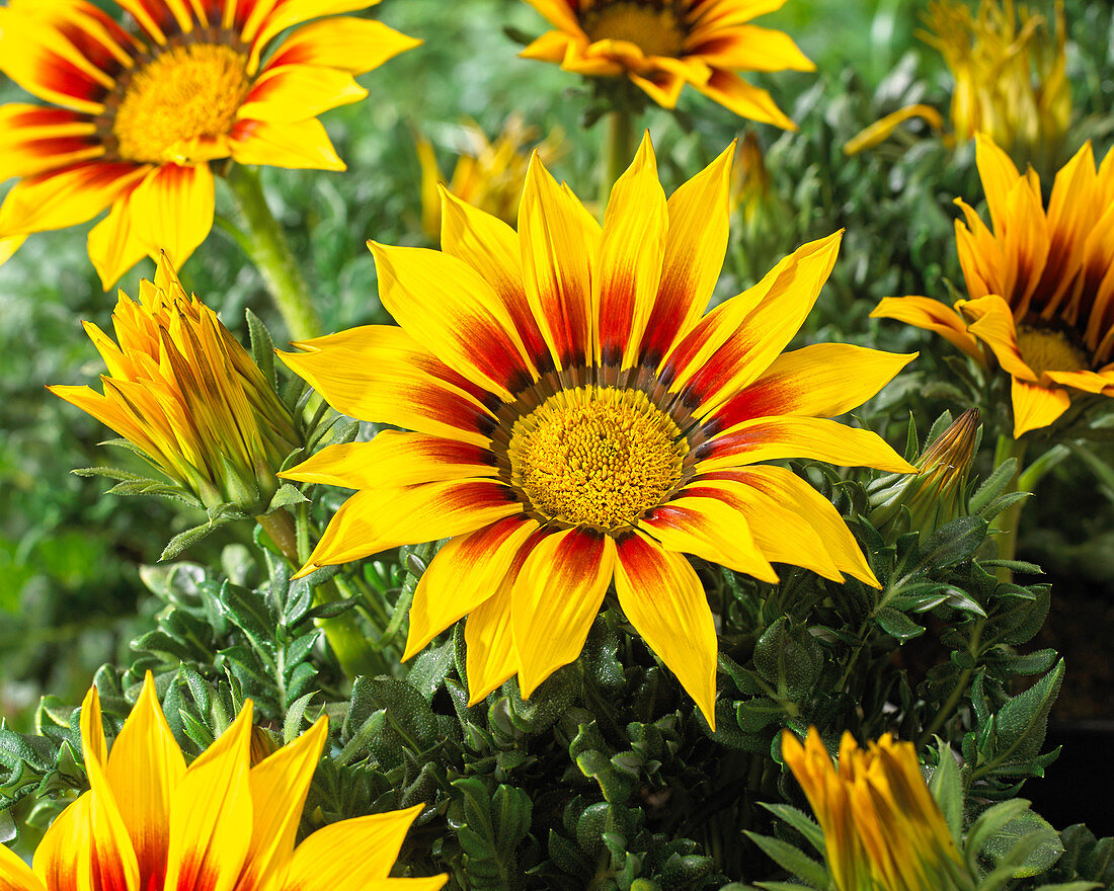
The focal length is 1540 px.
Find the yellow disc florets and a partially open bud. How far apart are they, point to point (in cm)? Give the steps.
Yellow disc florets: at (594, 456), depth ≈ 19.8 cm
Partially open bud: at (189, 401), depth ≈ 18.7 cm
Gap across the image ≈ 5.0 cm
Depth gap = 19.8 − 18.7 = 1.1 cm
Total distance = √(gap across the image² + depth gap²) = √(5.0² + 1.1²) = 5.1 cm
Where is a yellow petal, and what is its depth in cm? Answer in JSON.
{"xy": [630, 260], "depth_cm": 19.6}
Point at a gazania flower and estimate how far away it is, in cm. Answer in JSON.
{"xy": [590, 423], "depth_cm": 20.4}
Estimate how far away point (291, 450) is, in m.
0.198
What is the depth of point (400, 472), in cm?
17.9
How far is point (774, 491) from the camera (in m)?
0.176
